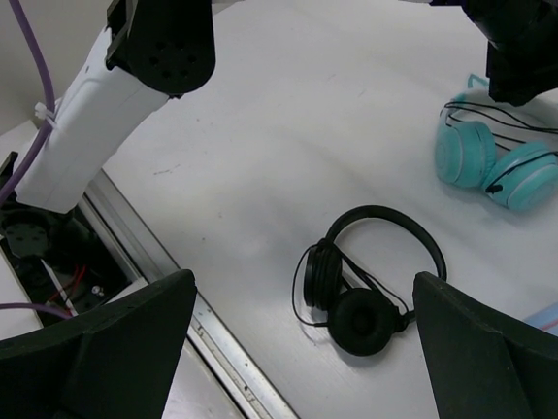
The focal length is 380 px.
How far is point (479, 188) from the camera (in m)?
0.497
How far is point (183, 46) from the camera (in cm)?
26.9
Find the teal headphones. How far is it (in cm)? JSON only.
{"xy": [520, 179], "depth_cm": 41.9}
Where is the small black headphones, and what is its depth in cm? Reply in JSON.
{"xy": [363, 316], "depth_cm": 38.9}
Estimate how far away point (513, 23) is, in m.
0.352
